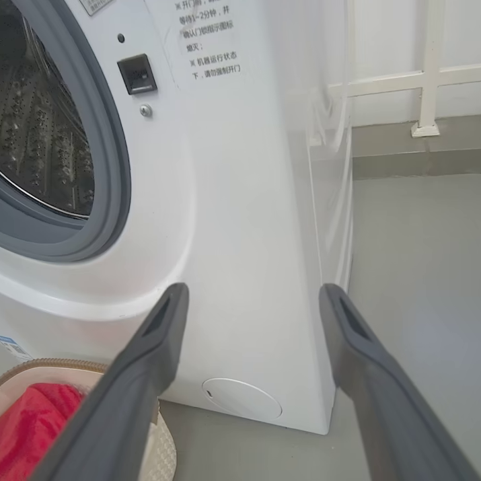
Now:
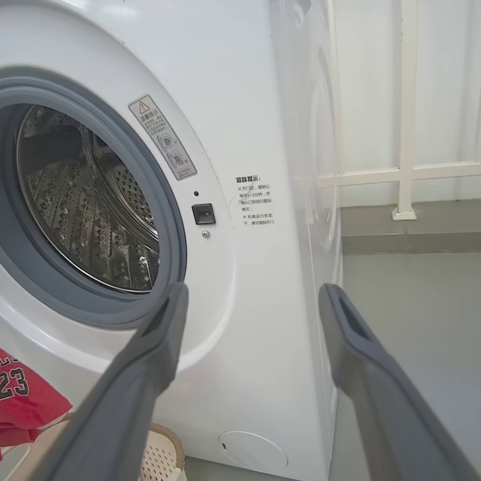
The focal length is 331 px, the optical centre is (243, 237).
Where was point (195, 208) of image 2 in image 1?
[123, 65]
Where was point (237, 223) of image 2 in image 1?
[182, 77]
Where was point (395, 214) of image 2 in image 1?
[415, 130]
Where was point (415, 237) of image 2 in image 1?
[438, 155]
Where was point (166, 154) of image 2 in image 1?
out of view
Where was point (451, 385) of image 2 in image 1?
[476, 321]
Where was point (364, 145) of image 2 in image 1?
[381, 44]
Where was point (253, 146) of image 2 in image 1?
out of view
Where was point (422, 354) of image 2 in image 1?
[441, 286]
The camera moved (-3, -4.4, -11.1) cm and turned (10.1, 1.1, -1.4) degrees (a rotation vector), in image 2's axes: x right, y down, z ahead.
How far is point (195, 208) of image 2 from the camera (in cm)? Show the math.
In image 1: (123, 65)
Lens distortion: small
Without the rotation = (123, 65) rotated by (-10.1, -1.1, 1.4) degrees = (128, 130)
Disparity in y = 130 - 208 = -78 px
Pixels from centre = 130 - 237 = -107 px
Depth = (focal length · move down - pixels from centre · move ahead) / disparity = (331 · (-4.4) - (-107) · (-11.1)) / (-78) = (-1456.4 - 1187.7) / (-78) = -2644.1 / (-78) = 33.9 cm
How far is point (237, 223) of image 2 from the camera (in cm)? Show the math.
In image 1: (182, 77)
Lens distortion: small
Without the rotation = (182, 77) rotated by (-10.1, -1.1, 1.4) degrees = (183, 142)
Disparity in y = 142 - 223 = -81 px
Pixels from centre = 142 - 237 = -95 px
Depth = (focal length · move down - pixels from centre · move ahead) / disparity = (331 · (-4.4) - (-95) · (-11.1)) / (-81) = (-1456.4 - 1054.5) / (-81) = -2510.9 / (-81) = 31.0 cm
